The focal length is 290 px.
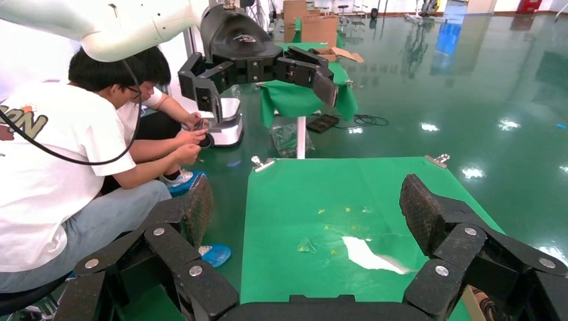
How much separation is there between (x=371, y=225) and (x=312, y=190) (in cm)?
19.4

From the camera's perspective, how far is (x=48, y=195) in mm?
600

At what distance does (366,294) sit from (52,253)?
0.645m

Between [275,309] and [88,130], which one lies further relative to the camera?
[88,130]

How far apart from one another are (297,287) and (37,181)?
56.1cm

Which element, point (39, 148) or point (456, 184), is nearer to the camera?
point (39, 148)

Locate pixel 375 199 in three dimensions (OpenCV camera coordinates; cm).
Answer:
(24.0, 9.6, 78.4)

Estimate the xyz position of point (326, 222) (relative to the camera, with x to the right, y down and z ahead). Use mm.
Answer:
(100, 144, 717)

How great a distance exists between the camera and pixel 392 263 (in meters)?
0.607

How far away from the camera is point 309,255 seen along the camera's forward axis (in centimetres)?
63.2

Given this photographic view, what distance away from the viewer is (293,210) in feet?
2.474

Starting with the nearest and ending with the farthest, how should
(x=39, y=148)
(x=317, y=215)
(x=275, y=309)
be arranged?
1. (x=275, y=309)
2. (x=39, y=148)
3. (x=317, y=215)

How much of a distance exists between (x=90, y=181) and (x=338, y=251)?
0.595 m

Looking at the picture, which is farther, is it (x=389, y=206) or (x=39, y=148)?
(x=389, y=206)

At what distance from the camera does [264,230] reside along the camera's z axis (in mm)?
698

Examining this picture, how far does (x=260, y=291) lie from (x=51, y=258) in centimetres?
44.9

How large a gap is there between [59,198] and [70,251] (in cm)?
12.2

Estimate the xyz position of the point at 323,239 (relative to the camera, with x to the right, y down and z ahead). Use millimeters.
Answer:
(85, 175, 670)

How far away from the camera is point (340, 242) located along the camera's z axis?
662mm

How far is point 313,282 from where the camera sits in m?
0.578

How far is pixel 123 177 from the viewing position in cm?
72.7

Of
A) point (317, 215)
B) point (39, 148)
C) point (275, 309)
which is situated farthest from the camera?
point (317, 215)

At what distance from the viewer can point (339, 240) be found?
2.188 ft
